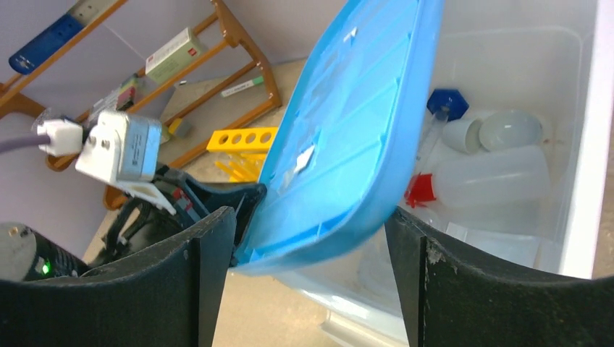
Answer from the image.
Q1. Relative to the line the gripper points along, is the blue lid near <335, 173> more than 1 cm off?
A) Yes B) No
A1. A

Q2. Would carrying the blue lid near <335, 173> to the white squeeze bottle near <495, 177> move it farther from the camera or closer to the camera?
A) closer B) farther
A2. B

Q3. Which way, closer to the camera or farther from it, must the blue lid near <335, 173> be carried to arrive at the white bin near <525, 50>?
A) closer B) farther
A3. B

